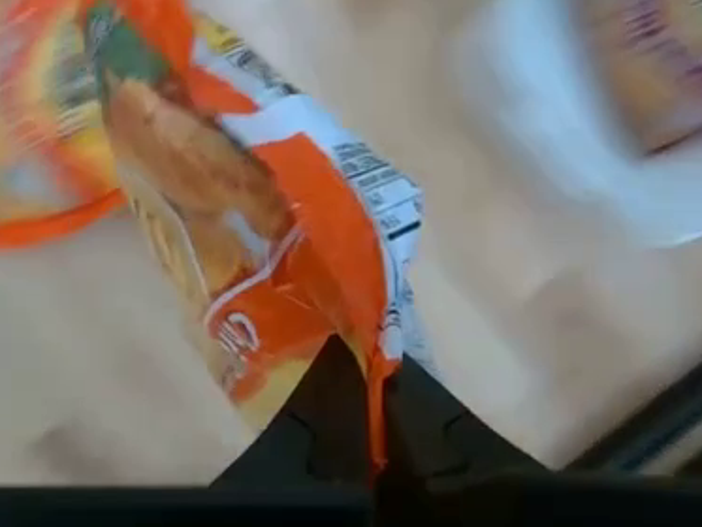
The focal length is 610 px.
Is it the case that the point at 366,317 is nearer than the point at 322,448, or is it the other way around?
the point at 322,448

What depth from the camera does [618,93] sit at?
1.077ft

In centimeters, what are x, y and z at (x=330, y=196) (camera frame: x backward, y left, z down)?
(-9.7, 0.3, -1.1)

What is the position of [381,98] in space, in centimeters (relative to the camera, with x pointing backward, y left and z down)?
(-32.2, -1.5, -8.7)

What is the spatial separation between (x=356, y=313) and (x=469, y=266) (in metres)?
0.27

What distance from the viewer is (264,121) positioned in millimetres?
106

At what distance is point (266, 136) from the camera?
0.10 metres

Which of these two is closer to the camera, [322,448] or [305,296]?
[322,448]

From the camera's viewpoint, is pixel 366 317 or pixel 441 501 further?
pixel 366 317

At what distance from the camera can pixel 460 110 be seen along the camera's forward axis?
13.17 inches

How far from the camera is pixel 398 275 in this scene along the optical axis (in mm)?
92

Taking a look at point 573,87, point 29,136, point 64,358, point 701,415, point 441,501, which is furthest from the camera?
point 701,415

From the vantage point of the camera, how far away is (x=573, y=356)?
385mm

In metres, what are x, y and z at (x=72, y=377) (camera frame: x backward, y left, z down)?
(-0.307, 0.147, 0.060)

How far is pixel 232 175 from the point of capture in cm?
10.5

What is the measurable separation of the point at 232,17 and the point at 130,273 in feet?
0.46

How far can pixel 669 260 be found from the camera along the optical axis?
0.39m

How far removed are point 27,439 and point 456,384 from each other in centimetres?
24.2

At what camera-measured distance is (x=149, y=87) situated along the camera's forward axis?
0.12 meters

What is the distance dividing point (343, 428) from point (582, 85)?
0.32m

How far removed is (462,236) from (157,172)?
0.832ft

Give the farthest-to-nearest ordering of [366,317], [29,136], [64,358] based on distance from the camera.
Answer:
1. [64,358]
2. [29,136]
3. [366,317]
